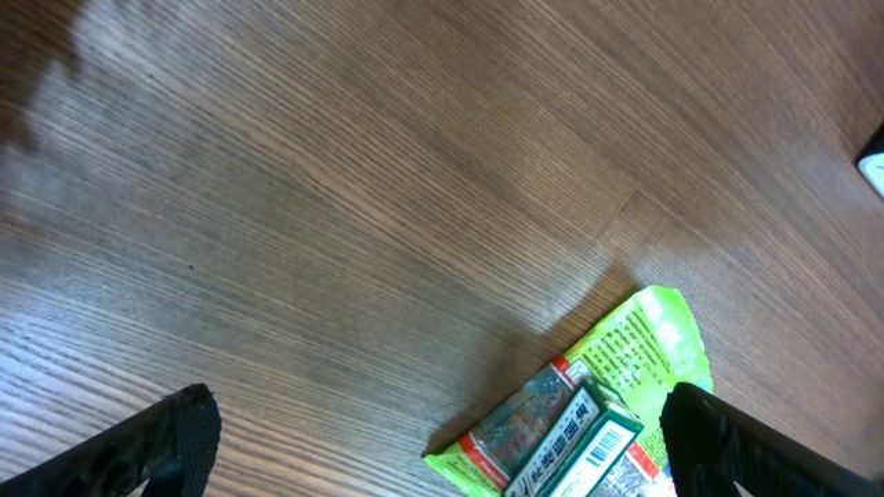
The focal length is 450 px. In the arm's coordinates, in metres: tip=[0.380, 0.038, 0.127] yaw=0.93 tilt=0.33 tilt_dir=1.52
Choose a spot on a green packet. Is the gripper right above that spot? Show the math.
Green packet: at (640, 351)
Going straight down, the gripper lands at: (365, 242)
Gap right in the image: about 0.159 m
Gap up in the image: about -0.073 m
Image right, in the arm's axes = (cos(yaw), sin(yaw)) = (cos(0.93), sin(0.93)) = (0.598, 0.802)
Image up, in the arm's axes = (-sin(yaw), cos(yaw)) = (-0.802, 0.598)
Move = gap right * image right + gap up * image up = 0.159 * (0.598, 0.802) + (-0.073) * (-0.802, 0.598) = (0.154, 0.084) m
Target = tip + move = (0.380, 0.038) + (0.154, 0.084) = (0.534, 0.122) m
Length of the move = sqrt(0.154^2 + 0.084^2) = 0.175 m
Lined up (within 0.02 m)? 0.175 >= 0.02, so no
